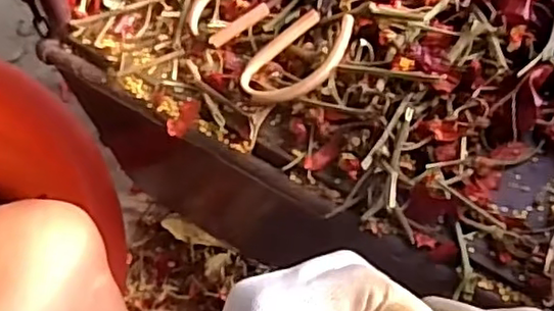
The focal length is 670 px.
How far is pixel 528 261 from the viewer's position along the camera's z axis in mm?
409

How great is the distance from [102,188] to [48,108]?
11.7 centimetres

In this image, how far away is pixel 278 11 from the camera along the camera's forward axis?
50.8 cm

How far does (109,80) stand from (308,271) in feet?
0.901

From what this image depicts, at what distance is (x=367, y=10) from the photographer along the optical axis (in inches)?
18.84

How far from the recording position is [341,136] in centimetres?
45.5

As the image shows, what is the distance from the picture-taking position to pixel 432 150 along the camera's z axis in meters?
0.441

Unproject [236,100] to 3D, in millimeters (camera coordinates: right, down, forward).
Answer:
(-29, -39, 481)

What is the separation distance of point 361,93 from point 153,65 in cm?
16.1

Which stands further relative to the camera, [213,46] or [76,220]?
[213,46]

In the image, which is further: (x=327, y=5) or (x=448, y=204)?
(x=327, y=5)

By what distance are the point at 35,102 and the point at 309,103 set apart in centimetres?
39.4

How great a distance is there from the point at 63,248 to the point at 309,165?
0.167 metres

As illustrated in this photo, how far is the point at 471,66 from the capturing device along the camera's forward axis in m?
0.460

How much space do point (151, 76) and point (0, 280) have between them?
18.0 cm

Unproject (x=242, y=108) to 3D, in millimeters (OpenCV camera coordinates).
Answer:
(-24, -33, 480)

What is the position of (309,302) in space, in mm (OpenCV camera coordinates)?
(14, 62, 277)

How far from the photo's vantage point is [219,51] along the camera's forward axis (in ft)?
1.653

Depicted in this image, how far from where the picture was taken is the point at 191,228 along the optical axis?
0.877m

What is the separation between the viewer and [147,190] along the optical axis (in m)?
0.930

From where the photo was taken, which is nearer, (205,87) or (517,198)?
(517,198)
